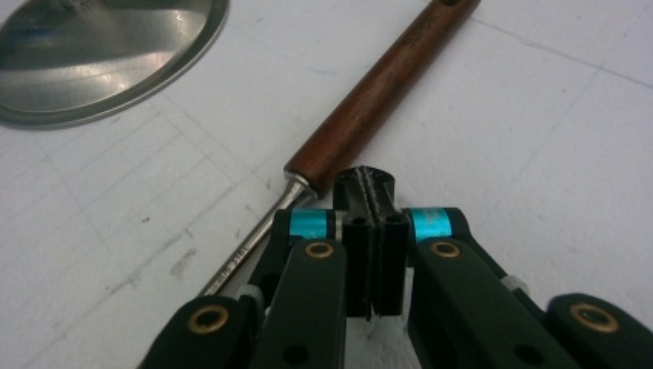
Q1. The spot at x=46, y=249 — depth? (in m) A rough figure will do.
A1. 0.12

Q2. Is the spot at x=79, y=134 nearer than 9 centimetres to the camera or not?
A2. No

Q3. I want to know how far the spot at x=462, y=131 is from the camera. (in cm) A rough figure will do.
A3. 13

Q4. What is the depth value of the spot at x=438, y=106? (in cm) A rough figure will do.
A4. 13

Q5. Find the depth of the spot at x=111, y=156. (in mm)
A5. 142

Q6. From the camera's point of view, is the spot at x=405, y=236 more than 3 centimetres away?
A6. Yes

